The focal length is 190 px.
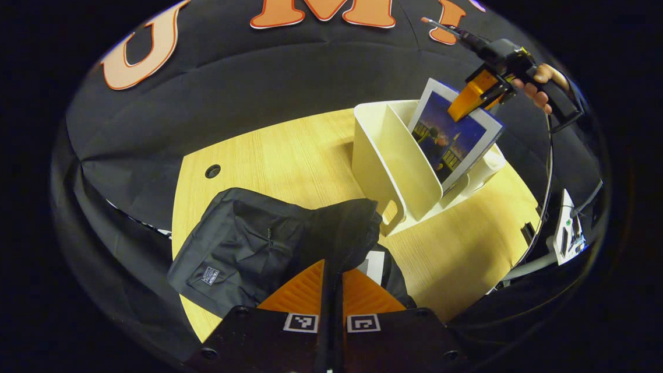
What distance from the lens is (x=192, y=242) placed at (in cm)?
25.0

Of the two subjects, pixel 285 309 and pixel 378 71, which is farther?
pixel 378 71

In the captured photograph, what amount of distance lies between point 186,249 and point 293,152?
39.8 centimetres

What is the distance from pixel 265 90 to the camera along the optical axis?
0.431 m

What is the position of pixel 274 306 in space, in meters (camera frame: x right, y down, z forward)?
(-0.030, 0.072, 0.077)

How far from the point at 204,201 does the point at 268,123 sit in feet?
1.126

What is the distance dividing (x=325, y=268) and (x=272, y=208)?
238mm

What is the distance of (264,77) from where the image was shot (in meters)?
0.390

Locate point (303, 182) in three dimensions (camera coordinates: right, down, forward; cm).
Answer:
(-7.0, -1.1, 46.4)

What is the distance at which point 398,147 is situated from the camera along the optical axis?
15.13 inches

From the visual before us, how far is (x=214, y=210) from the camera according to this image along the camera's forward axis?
30.2 centimetres

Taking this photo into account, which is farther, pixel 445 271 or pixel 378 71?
pixel 378 71

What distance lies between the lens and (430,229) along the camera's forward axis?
39.0 centimetres

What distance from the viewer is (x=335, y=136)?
0.559 m

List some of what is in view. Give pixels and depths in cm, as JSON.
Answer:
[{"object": "book", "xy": [455, 136], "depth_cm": 25.7}, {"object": "black schoolbag", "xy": [258, 245], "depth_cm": 27.8}, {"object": "white bookshelf", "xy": [392, 164], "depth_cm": 43.5}, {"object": "small sewn label", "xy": [210, 276], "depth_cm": 21.8}, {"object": "wooden table", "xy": [282, 158], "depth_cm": 51.1}]

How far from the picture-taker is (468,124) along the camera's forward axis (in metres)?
0.224

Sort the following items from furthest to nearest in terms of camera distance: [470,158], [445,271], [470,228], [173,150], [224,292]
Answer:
1. [173,150]
2. [470,228]
3. [445,271]
4. [470,158]
5. [224,292]

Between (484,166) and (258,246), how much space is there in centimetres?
49.5
